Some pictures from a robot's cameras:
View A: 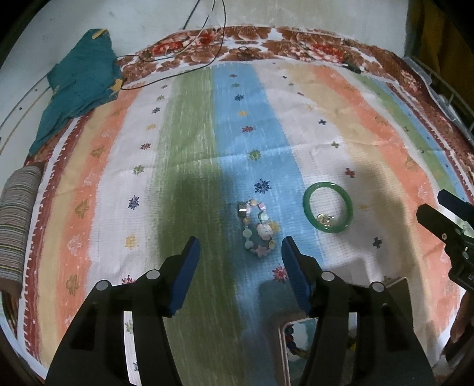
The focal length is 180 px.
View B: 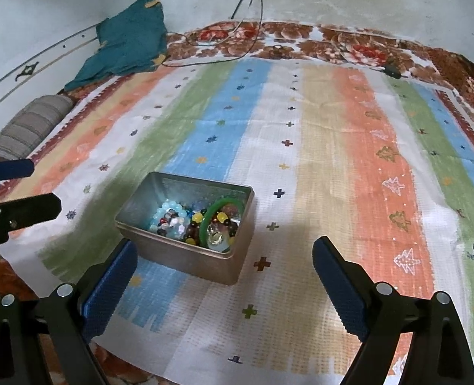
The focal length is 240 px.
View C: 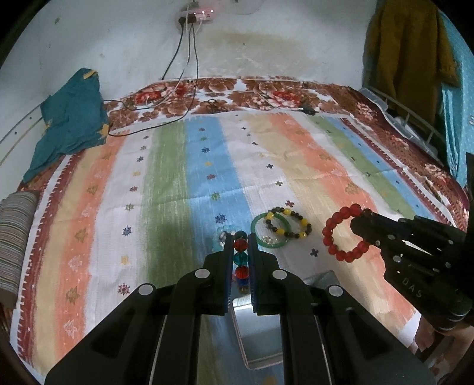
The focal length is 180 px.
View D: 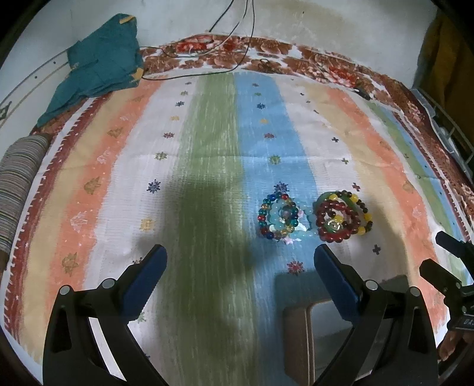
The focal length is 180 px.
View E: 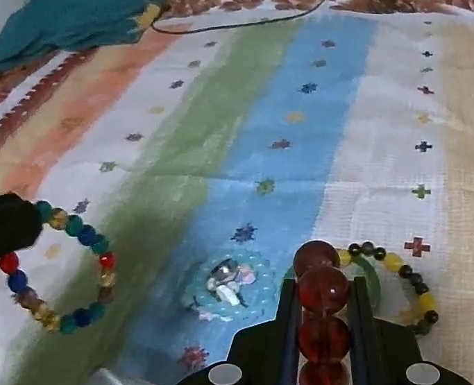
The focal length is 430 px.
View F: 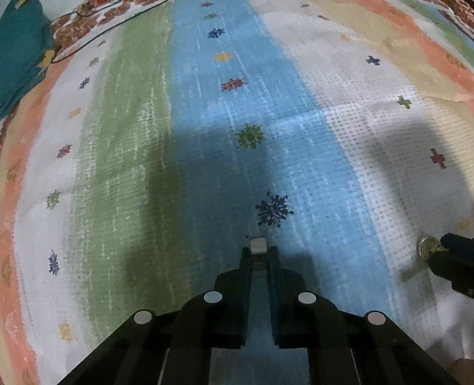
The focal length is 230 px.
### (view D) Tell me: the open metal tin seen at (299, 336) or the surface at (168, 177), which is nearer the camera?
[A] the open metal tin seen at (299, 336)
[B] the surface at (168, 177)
[A]

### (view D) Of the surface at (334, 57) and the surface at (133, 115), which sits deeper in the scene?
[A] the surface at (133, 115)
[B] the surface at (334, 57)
[B]

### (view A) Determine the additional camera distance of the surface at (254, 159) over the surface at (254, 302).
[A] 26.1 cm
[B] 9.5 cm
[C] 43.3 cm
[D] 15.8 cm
[B]

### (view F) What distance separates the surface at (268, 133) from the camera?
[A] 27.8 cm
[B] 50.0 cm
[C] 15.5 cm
[C]

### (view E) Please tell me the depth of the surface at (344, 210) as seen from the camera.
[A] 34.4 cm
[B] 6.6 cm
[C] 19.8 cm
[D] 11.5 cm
[A]

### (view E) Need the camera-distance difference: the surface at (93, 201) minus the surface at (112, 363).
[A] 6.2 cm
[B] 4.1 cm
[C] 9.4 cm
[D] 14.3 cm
[D]

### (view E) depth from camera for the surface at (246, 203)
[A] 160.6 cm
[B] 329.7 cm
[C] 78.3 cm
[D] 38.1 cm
[D]

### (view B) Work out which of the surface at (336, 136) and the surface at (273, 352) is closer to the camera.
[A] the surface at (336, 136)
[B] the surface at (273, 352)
[B]

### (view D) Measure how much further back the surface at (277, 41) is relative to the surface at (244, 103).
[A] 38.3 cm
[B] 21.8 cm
[B]

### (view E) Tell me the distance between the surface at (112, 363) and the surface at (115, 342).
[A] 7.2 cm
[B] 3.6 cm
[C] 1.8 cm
[C]

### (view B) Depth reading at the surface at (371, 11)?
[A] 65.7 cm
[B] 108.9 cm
[A]

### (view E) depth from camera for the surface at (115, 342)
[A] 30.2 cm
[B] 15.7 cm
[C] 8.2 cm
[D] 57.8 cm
[A]

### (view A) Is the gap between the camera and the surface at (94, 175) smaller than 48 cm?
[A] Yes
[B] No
[A]

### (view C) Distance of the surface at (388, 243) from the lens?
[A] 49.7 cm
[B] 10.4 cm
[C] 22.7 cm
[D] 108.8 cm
[B]

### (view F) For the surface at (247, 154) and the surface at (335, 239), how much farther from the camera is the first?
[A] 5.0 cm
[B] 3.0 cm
[B]

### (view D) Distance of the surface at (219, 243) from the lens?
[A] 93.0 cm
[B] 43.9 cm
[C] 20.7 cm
[C]

